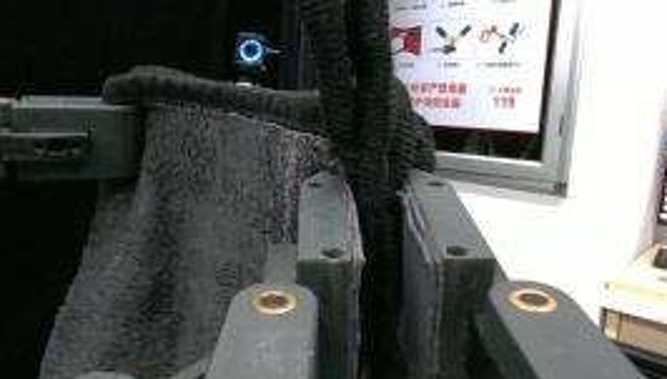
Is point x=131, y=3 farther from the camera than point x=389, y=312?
Yes
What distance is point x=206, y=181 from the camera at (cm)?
15.7 cm
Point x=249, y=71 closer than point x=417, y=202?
No
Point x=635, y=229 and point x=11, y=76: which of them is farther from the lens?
Point x=635, y=229
